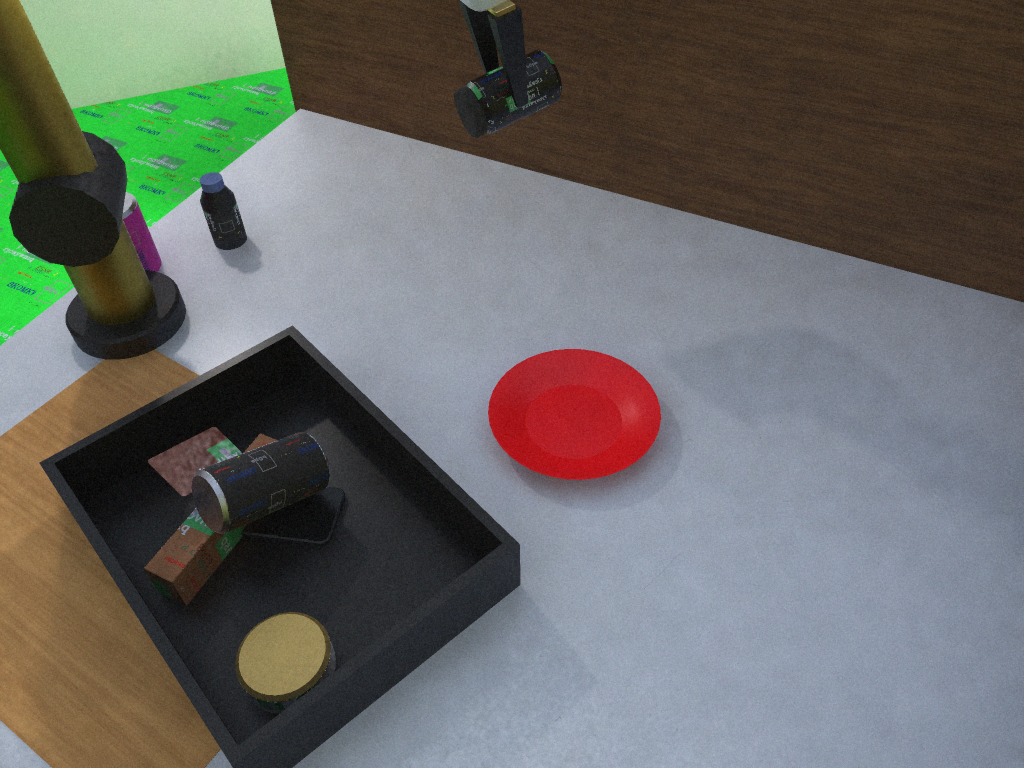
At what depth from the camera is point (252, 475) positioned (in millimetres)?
828

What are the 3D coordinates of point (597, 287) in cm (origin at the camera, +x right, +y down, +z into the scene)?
(11.5, -13.0, 115.6)

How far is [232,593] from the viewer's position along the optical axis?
852mm

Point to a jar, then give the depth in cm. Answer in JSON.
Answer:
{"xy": [497, 101], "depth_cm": 97.3}

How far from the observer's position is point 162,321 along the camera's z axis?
1.08 meters

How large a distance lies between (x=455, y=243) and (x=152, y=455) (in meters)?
0.50

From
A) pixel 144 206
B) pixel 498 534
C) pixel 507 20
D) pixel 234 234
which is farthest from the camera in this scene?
pixel 144 206

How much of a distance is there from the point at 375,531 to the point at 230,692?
0.20m

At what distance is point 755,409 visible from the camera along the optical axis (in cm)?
100.5

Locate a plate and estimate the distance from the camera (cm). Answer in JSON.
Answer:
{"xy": [574, 414], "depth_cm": 100.0}

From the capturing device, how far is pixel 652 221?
1251mm

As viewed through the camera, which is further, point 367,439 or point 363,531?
point 367,439

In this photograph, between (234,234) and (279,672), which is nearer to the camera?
(279,672)

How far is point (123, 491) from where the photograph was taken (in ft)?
3.08

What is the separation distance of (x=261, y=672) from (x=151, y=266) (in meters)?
0.65

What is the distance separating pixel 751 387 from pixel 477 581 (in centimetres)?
43.8

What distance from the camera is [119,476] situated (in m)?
0.94

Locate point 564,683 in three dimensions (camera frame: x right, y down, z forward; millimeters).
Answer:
(48, 274, 787)

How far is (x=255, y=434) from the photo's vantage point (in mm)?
989
